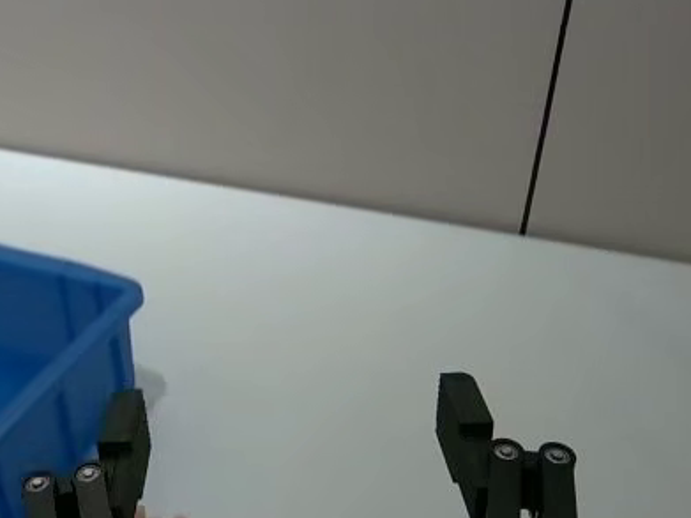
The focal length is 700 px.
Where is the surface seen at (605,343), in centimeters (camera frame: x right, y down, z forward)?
(16.3, 5.3, 46.2)

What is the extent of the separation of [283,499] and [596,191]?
34.2cm

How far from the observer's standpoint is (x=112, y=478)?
0.464 ft

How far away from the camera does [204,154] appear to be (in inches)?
24.68

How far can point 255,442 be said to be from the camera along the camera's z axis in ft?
1.240

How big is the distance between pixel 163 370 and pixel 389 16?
0.305m

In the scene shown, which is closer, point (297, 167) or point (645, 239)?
point (645, 239)

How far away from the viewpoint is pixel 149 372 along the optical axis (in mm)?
419

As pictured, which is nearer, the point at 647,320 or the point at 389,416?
the point at 389,416

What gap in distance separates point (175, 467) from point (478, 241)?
0.309 meters

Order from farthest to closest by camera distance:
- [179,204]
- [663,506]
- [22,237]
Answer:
[179,204] → [22,237] → [663,506]

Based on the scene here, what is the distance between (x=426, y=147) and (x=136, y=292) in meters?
0.289

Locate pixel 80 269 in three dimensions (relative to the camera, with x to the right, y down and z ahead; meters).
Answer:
(-0.149, 0.006, 0.379)

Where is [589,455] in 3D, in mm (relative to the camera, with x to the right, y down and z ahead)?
(127, 103, 385)

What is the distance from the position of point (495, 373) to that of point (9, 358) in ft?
0.975

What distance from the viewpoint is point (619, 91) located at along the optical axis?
50.5 centimetres

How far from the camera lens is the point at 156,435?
0.378 m

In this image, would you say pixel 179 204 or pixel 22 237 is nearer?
pixel 22 237

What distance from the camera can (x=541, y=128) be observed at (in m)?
0.534

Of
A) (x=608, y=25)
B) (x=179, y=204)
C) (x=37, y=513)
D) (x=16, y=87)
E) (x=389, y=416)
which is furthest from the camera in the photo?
(x=16, y=87)

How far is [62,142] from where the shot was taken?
2.164 feet

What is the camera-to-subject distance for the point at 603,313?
490 millimetres

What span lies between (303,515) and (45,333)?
0.609ft
